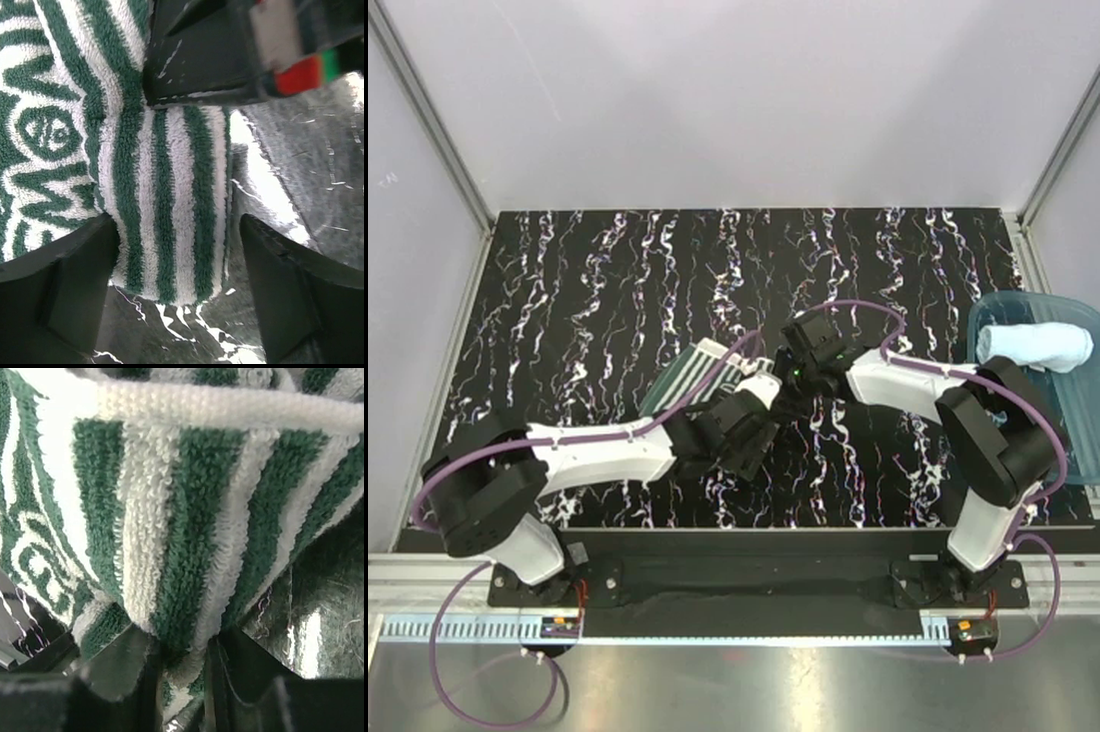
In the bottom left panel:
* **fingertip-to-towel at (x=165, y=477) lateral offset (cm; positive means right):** -0.3
